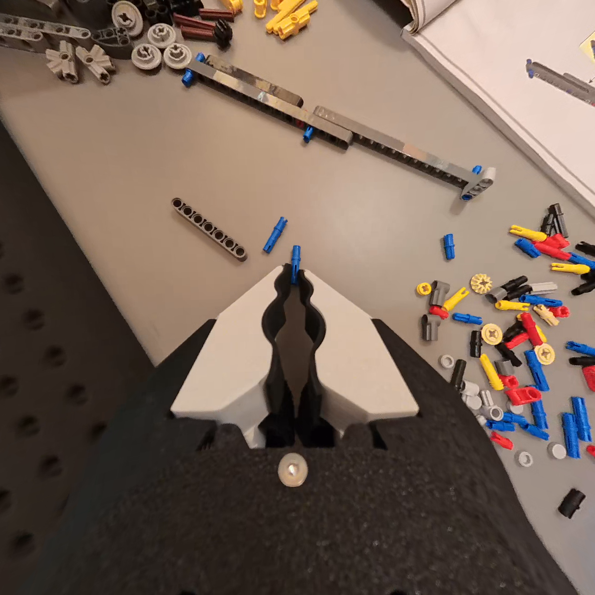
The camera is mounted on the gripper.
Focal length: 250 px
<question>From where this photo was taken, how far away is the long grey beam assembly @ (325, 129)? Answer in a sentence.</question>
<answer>That's 16.3 cm.</answer>
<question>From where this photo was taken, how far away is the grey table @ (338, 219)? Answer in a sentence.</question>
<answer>That's 16.2 cm.</answer>
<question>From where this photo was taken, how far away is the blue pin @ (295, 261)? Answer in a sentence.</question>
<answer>That's 15.1 cm.</answer>
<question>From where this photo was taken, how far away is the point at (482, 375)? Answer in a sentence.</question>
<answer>That's 15.1 cm.</answer>
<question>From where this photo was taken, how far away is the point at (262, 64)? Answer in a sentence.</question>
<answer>That's 17.5 cm.</answer>
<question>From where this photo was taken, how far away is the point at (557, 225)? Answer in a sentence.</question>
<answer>That's 16.6 cm.</answer>
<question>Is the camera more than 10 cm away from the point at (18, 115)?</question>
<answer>Yes.</answer>
